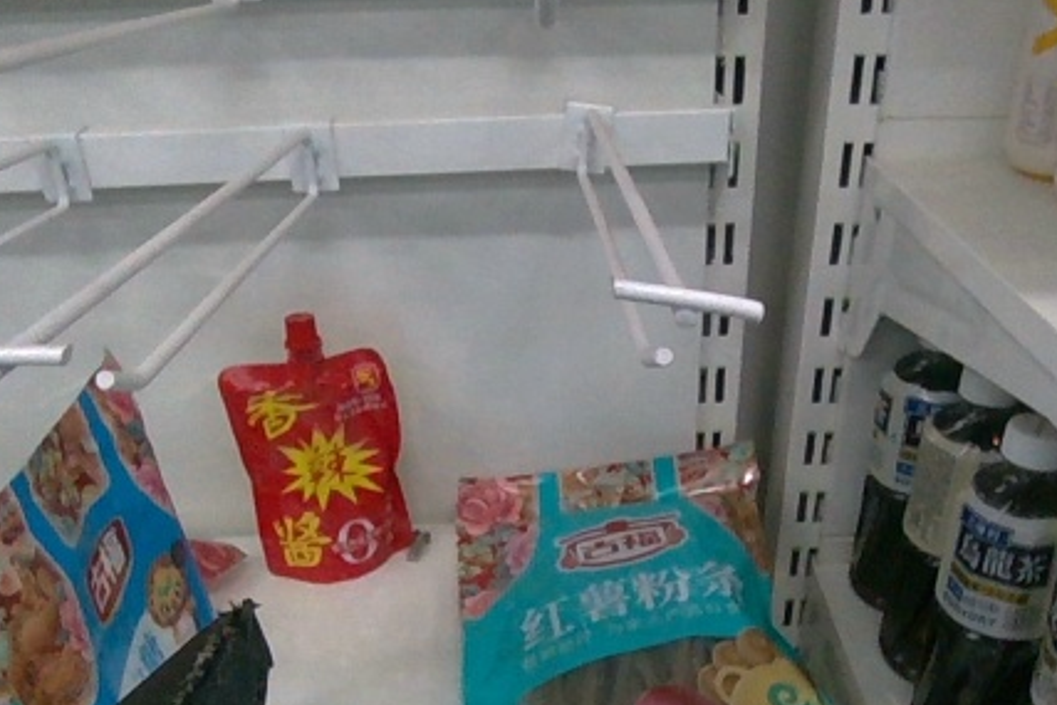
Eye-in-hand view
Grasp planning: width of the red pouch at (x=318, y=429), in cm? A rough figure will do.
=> 9 centimetres
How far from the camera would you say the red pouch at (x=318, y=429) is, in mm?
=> 595 millimetres
